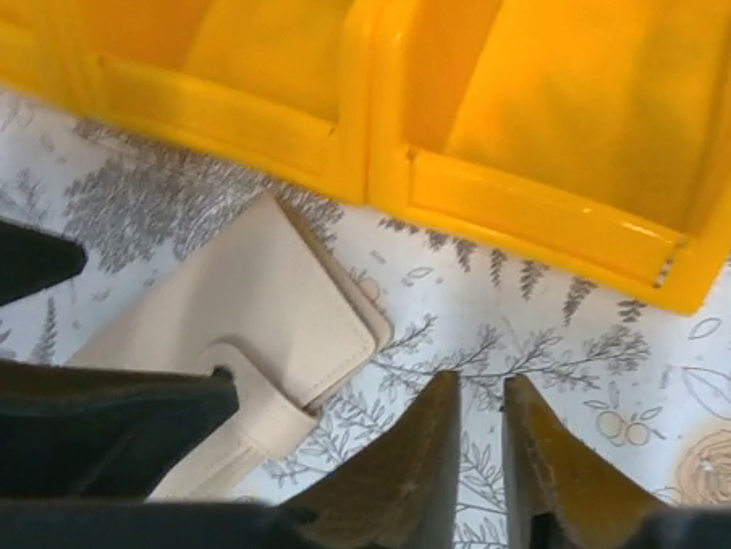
The estimated distance from the surface at (115, 289) to the surface at (629, 277) is 205 mm.
The camera's distance to the surface at (7, 164) comes out to 331 mm.
The distance separating the surface at (269, 212) and the surface at (7, 164) is roughly 130 mm.
The actual distance between the surface at (125, 200) and the surface at (191, 306) is close to 60 mm.
Between the surface at (191, 306) and the surface at (629, 277), the one that lies farther from the camera is the surface at (191, 306).
Seen from the camera, the surface at (115, 289) lies at a depth of 304 mm.
